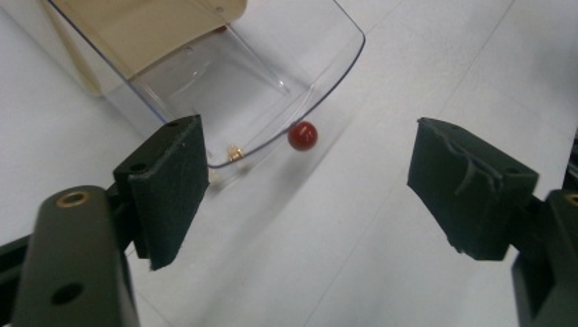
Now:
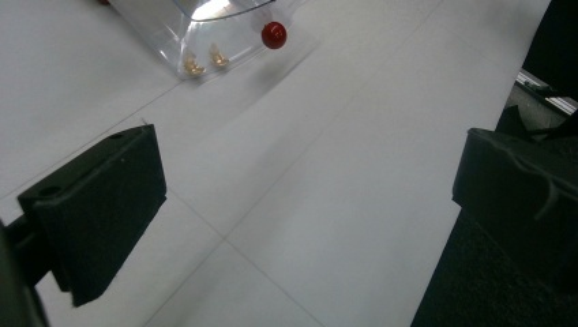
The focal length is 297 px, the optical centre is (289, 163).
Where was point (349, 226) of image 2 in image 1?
out of view
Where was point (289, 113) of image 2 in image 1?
[321, 221]
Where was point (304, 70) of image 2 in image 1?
[335, 158]
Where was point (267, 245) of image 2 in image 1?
out of view
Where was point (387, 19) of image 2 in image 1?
[424, 78]
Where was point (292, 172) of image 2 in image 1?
[327, 303]
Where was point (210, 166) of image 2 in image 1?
[233, 305]
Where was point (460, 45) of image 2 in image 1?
[507, 103]
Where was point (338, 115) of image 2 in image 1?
[376, 216]
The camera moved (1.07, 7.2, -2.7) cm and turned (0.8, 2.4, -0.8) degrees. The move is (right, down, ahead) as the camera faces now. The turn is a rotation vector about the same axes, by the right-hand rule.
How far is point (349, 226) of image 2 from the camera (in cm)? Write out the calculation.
Match in image 1: out of view, so can't triangulate
Estimated depth ≈ 17.7 cm
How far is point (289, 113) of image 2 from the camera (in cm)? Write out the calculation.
Match in image 1: (321, 221)
Lens distortion: small
Corrected for the turn = (321, 221) rotated by (-0.8, -2.4, 0.8) degrees = (308, 225)
Parallax in y = 225 - 113 = 112 px
Pixels from centre = 225 - 163 = 62 px
Depth = (focal length * move down - pixels from centre * move ahead) / parallax = (297 * 7.2 - 62 * (-2.7)) / 112 = (2138.4 - (-167.4)) / 112 = 2305.8 / 112 = 20.6 cm
